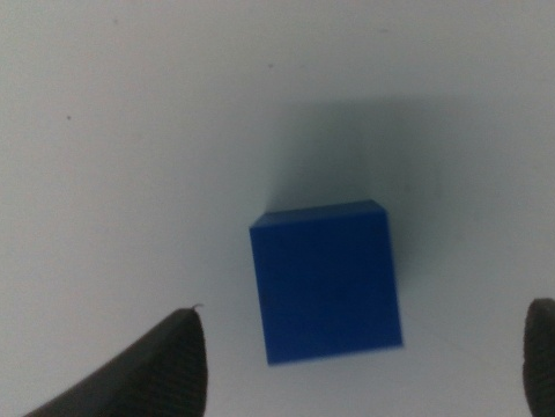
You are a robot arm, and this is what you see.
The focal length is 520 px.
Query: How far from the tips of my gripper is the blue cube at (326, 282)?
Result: 6.3 cm
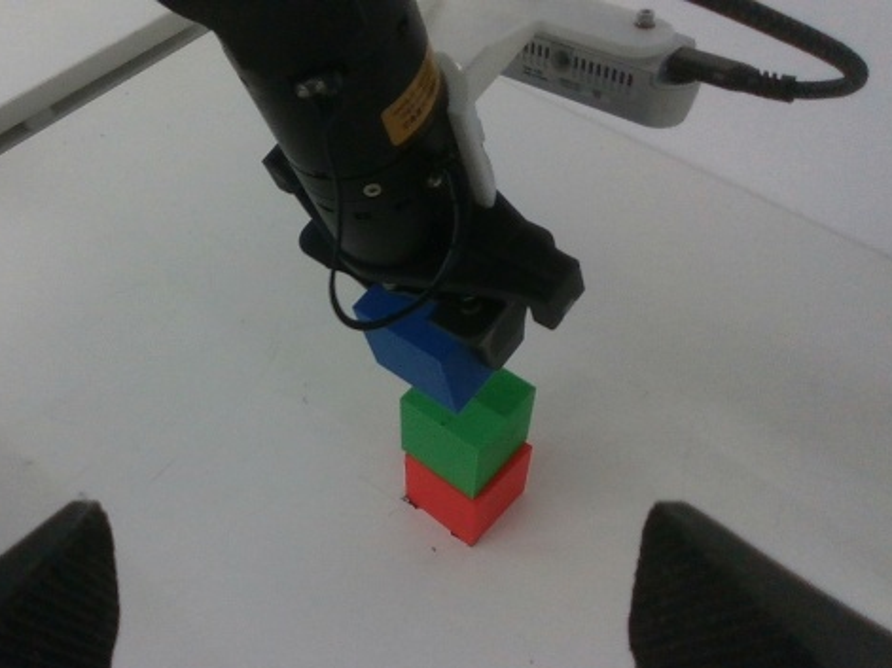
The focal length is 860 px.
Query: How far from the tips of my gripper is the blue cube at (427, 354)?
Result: 24.8 cm
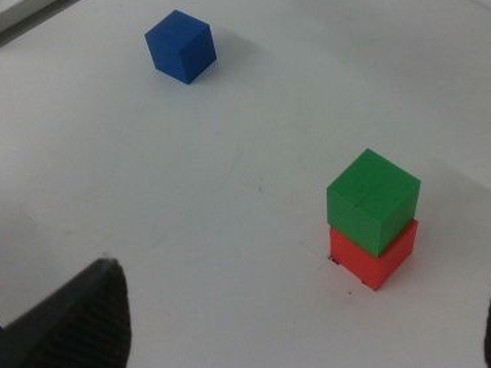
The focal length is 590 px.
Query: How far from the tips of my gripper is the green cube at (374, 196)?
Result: 30.7 cm
